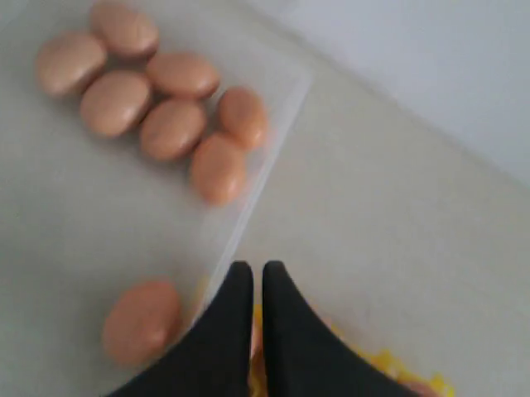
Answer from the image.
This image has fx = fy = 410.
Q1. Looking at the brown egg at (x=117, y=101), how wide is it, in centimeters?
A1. 4.0 centimeters

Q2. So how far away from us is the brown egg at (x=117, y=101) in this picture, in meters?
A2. 0.293 meters

